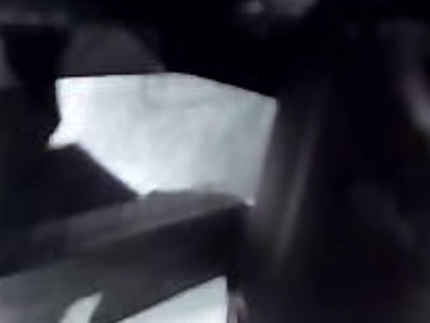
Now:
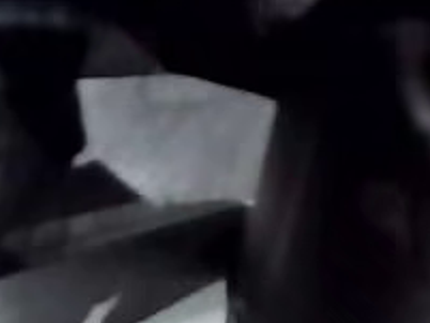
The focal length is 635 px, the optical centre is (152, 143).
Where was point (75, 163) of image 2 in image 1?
moved
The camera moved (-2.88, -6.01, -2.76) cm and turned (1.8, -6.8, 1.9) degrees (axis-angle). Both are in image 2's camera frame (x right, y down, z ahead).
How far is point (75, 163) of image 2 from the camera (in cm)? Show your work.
Match in image 1: it moved, so can't triangulate
Depth by eye ≈ 8.8 cm
